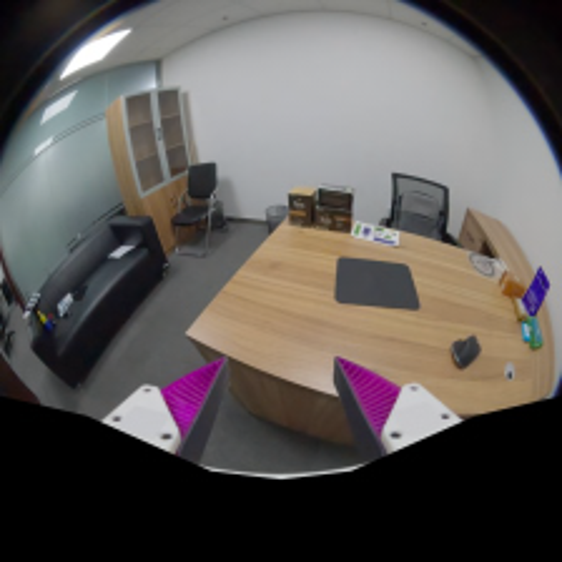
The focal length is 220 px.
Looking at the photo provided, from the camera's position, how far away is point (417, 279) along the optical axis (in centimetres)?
62.1

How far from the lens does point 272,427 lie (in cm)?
96.8

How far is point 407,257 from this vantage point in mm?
712

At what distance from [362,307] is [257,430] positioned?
2.939 ft

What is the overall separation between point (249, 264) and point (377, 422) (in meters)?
0.686

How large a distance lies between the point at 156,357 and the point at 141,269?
2.504ft

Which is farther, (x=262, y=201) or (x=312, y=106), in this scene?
(x=262, y=201)

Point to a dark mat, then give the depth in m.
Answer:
(377, 282), 0.626 m

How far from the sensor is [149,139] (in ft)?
4.893

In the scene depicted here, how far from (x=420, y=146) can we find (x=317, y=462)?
7.629 feet

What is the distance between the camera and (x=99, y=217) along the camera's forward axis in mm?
1708

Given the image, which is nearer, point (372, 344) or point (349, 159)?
point (372, 344)

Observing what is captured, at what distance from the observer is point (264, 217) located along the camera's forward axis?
2437mm

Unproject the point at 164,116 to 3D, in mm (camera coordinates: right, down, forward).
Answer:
(-1201, -1679, 1507)

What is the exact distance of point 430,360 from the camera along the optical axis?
41.2 centimetres

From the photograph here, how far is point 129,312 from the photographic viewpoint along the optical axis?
153.8 centimetres

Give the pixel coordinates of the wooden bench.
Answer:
[277, 314]

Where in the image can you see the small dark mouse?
(465,352)

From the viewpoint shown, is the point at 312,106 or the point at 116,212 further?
the point at 116,212

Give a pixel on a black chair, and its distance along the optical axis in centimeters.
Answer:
(420, 206), 105.5 centimeters

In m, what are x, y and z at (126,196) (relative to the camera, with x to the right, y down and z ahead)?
(-1.570, -0.845, 1.692)
